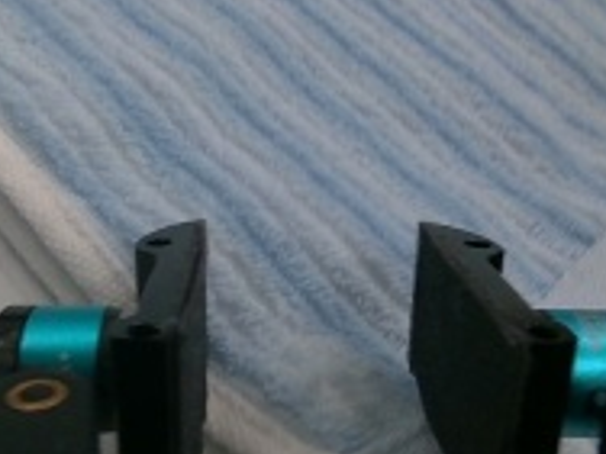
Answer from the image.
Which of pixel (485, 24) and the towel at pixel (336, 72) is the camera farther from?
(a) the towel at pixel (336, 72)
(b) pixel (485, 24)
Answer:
(b) pixel (485, 24)
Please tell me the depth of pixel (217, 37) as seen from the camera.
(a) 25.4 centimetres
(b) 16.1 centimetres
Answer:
(b) 16.1 centimetres
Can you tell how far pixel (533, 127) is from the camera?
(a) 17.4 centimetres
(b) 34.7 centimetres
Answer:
(a) 17.4 centimetres
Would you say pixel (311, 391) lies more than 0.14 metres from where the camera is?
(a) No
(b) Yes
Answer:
(a) No
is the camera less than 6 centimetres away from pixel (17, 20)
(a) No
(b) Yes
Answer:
(a) No
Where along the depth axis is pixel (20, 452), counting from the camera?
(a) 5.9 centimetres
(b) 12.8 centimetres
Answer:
(a) 5.9 centimetres
